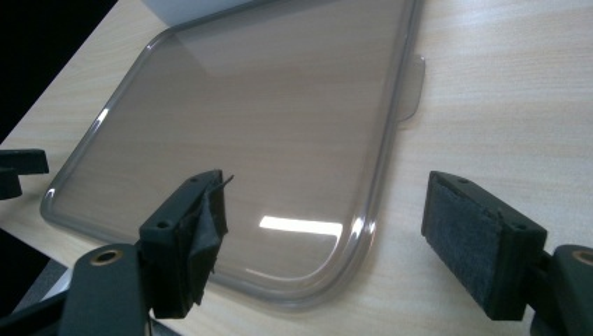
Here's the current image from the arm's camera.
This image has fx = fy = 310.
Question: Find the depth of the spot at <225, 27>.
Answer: 12.0 inches

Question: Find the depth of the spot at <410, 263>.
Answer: 4.9 inches

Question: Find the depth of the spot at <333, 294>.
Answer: 5.1 inches

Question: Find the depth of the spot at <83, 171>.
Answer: 11.5 inches

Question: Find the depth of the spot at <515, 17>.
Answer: 6.3 inches

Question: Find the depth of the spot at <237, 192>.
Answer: 7.3 inches

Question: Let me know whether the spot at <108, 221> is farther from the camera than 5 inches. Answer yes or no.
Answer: yes

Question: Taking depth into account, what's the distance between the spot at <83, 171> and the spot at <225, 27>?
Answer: 7.8 inches

